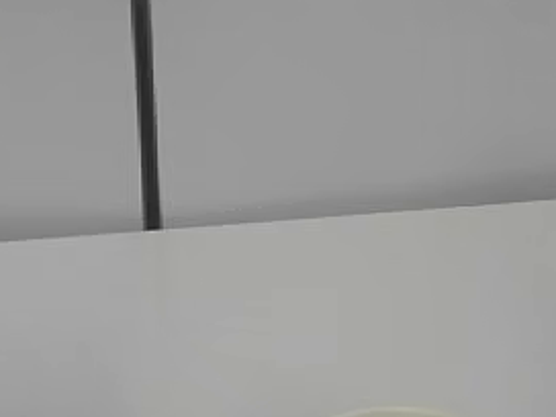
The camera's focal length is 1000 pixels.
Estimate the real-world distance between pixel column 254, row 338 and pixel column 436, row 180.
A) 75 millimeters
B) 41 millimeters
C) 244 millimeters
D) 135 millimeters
D)
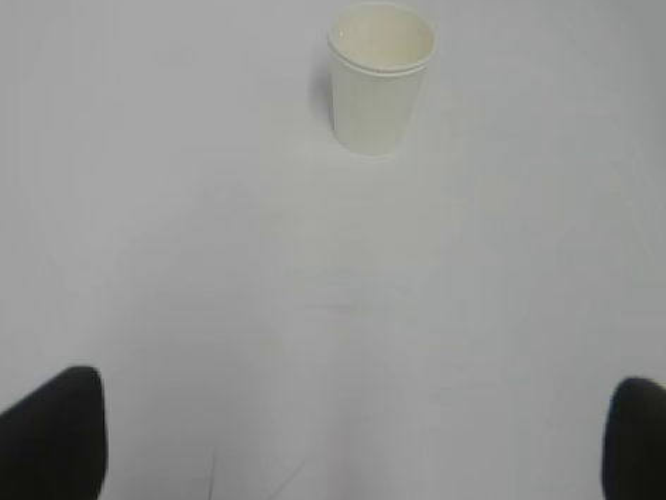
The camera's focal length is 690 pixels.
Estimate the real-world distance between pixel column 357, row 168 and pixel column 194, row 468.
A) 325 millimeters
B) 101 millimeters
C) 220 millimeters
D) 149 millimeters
C)
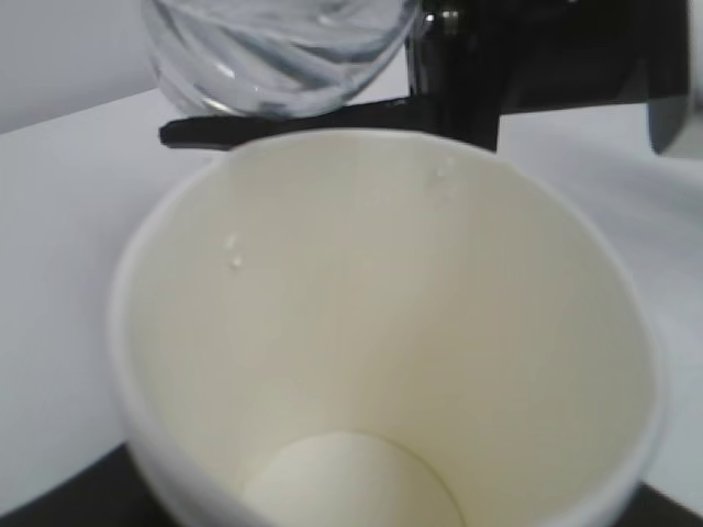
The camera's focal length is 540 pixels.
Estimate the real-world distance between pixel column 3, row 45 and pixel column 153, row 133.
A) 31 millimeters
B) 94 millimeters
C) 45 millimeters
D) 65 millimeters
B)
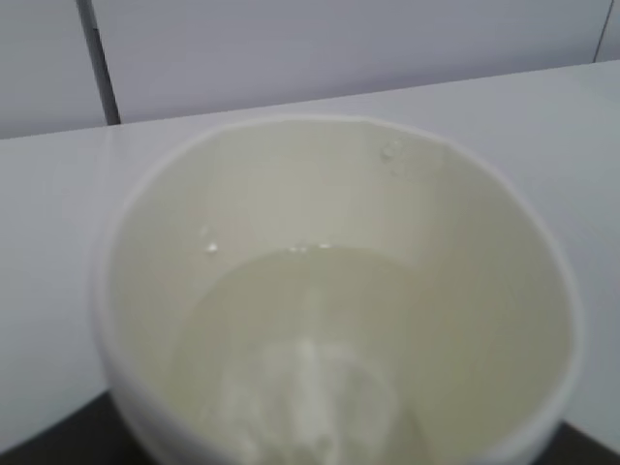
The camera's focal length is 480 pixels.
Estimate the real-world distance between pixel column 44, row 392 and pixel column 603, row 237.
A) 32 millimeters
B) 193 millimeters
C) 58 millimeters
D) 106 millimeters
B)
